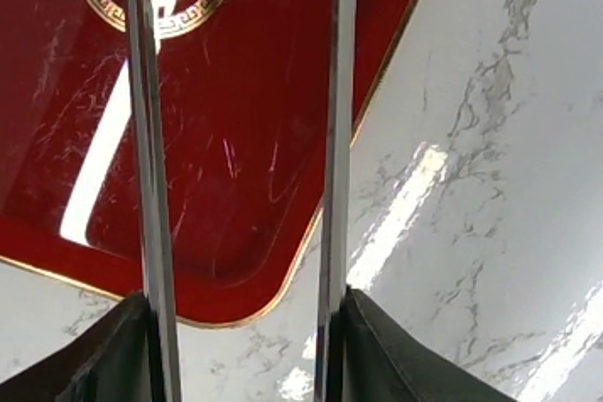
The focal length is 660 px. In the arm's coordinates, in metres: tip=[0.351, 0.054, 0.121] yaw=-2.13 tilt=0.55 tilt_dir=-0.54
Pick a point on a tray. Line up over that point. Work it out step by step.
Tray: pixel (5, 70)
Where the gripper would land: (251, 180)
Error right in the image ≈ -0.088 m
Error up in the image ≈ 0.043 m
Image right, in the arm's axes = (cos(yaw), sin(yaw)) = (cos(-2.13), sin(-2.13)) = (-0.531, -0.848)
Image up, in the arm's axes = (-sin(yaw), cos(yaw)) = (0.848, -0.531)
Move = error right · image right + error up · image up = -0.088 · (-0.531, -0.848) + 0.043 · (0.848, -0.531) = (0.083, 0.052) m
Target = tip + move = (0.351, 0.054) + (0.083, 0.052) = (0.434, 0.106) m
Distance to move = √(0.083² + 0.052²) = 0.098 m
Lined up before the move (within 0.02 m)? 0.098 ≥ 0.02, so no
